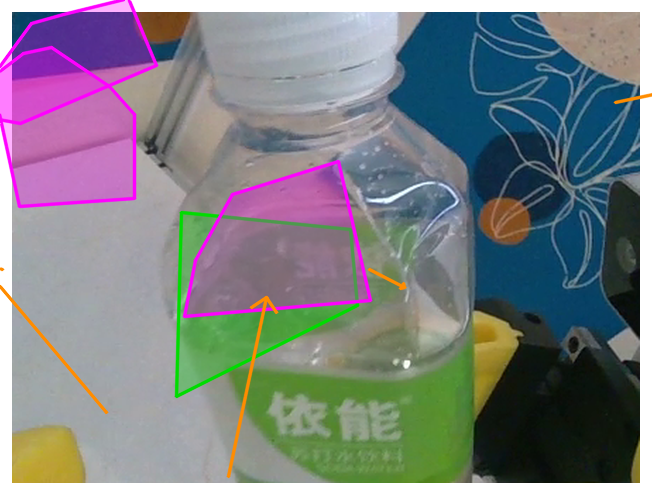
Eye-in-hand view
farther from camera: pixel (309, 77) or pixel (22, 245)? Pixel (22, 245)
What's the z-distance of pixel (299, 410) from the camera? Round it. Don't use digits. Twelve centimetres
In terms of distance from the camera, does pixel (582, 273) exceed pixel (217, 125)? No
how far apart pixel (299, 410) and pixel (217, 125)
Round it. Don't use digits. Seventy-five centimetres
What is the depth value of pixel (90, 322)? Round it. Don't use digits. Fifty-nine centimetres
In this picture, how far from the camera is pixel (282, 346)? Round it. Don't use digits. Eleven centimetres
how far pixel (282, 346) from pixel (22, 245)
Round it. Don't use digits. Fifty-nine centimetres
